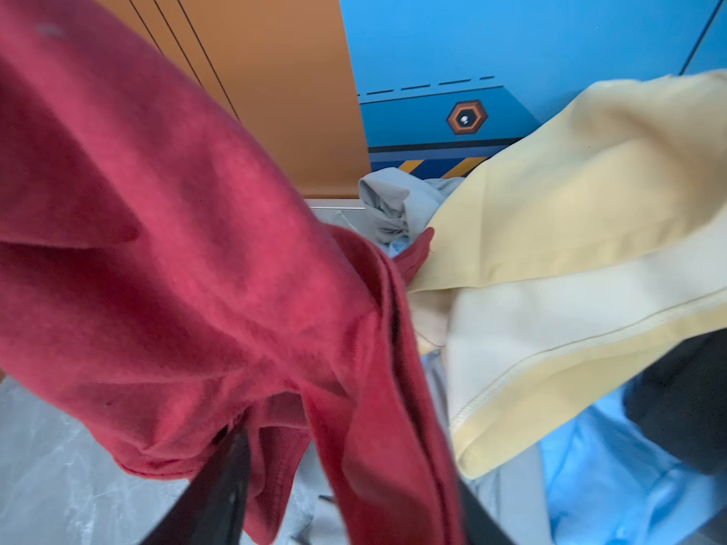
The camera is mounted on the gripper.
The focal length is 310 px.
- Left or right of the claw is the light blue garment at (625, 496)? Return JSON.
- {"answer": "right"}
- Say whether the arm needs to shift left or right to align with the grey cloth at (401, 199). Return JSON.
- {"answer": "right"}
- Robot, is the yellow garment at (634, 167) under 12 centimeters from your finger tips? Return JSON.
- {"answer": false}
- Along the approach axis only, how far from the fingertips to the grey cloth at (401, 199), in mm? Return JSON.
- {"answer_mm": 263}
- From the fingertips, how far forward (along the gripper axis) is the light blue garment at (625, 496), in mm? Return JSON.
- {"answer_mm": 61}
